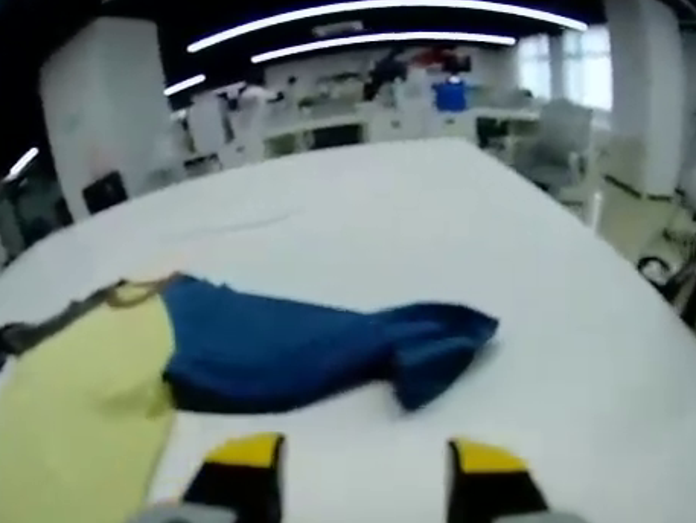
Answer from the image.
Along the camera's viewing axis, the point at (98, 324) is 31.6 centimeters out.
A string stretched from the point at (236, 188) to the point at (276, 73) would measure 578.9 centimeters.
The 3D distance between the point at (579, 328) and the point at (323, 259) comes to 26.7 centimeters.
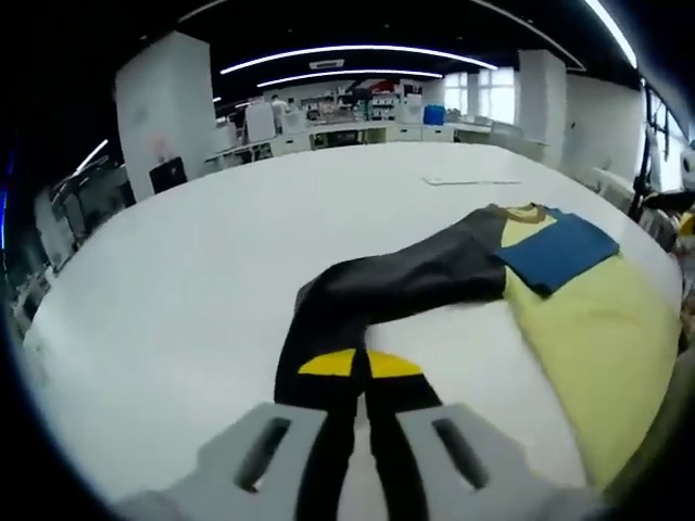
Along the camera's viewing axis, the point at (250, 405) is 13.5 centimeters out.
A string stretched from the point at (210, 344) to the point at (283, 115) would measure 238.1 centimeters.
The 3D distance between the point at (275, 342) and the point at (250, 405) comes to 6.4 centimeters.
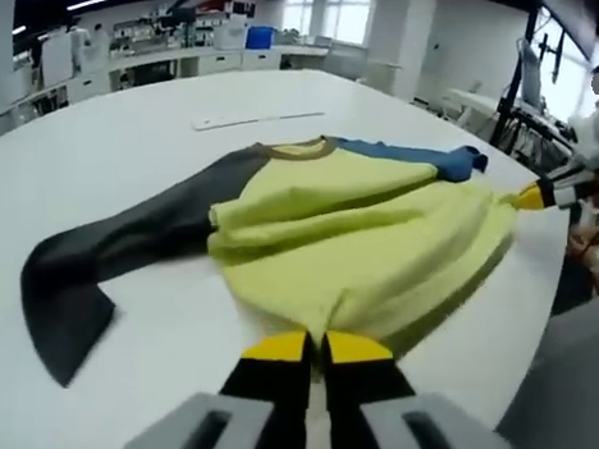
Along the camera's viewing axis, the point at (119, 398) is 12.3 centimeters out.
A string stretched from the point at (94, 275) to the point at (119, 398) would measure 11.3 centimeters.
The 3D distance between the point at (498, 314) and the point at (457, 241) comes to 9.1 centimeters.
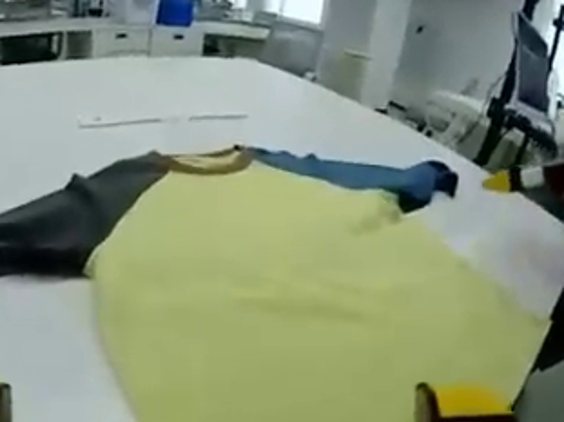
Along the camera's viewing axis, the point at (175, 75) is 89.7 centimeters out.
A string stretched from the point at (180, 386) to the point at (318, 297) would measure 13.5 centimeters.
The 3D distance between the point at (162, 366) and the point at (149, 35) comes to 252.6 centimeters.
